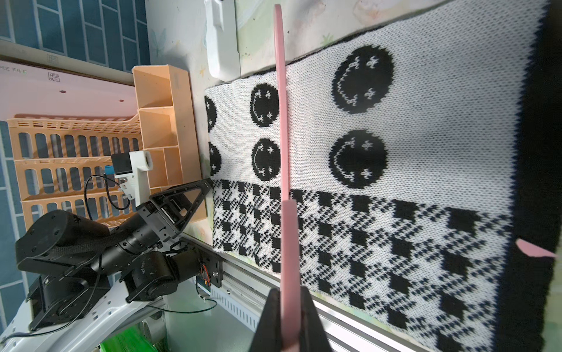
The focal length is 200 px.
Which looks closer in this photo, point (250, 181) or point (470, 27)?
point (470, 27)

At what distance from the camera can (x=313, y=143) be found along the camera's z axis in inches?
10.02

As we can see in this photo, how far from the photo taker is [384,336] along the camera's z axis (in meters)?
0.239

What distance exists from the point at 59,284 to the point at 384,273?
1.419 ft

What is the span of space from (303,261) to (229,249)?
0.168 m

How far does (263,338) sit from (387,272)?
0.640ft

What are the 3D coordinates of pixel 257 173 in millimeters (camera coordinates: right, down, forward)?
(-40, -13, 314)

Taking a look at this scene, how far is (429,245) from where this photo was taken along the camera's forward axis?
0.187 m

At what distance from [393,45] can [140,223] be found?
1.245 ft

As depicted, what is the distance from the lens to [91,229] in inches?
11.11

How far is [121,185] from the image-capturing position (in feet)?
0.973

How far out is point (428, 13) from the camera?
0.564 ft

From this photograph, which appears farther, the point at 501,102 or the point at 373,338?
the point at 373,338

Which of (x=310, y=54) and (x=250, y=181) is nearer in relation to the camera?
(x=310, y=54)

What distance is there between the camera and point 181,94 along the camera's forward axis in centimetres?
43.9

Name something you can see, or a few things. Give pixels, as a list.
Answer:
- hanger (284, 137)

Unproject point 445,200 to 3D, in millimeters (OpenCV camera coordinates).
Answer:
(145, 16, 177)

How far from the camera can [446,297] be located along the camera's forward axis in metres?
0.182
